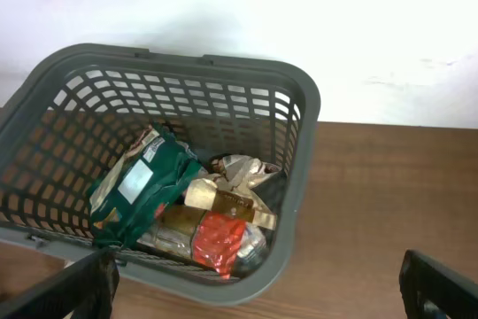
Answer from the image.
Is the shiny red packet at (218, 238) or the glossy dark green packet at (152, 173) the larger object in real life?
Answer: the glossy dark green packet
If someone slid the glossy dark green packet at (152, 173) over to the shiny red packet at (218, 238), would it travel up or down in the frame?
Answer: down
